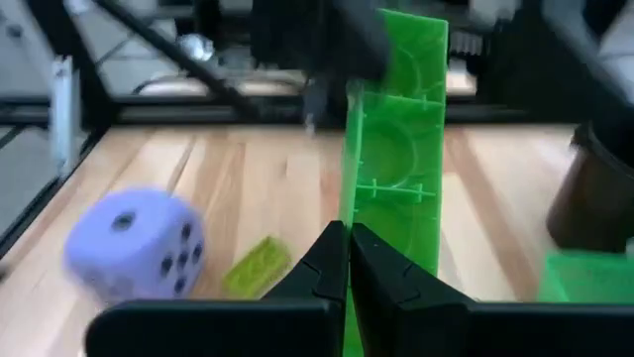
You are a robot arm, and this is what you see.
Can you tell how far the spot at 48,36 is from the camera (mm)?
391
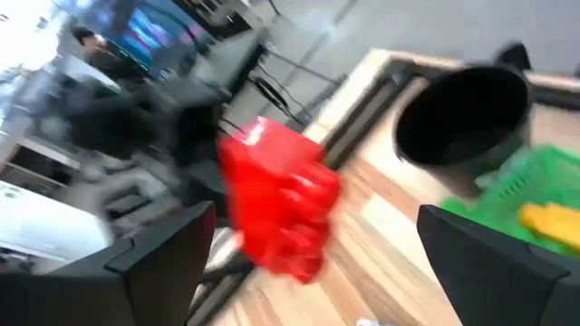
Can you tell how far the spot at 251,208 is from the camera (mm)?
163
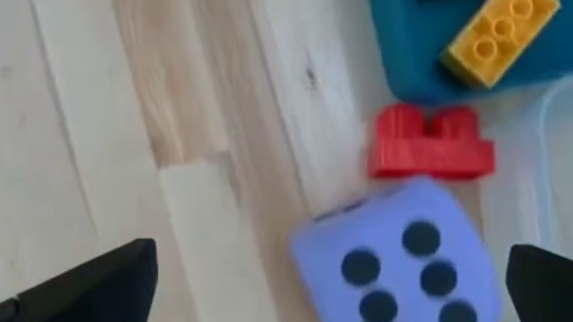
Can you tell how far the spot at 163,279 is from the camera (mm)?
280
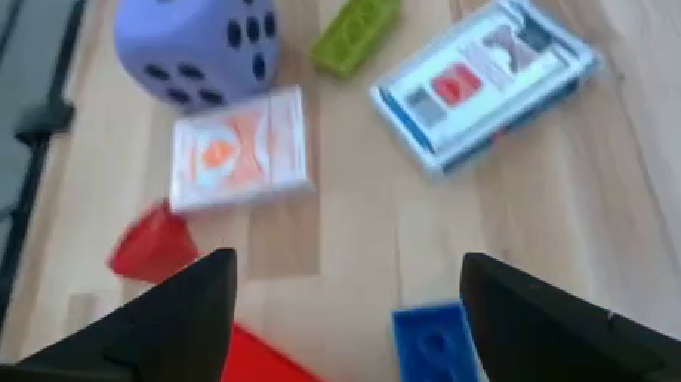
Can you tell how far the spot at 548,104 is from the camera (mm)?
259
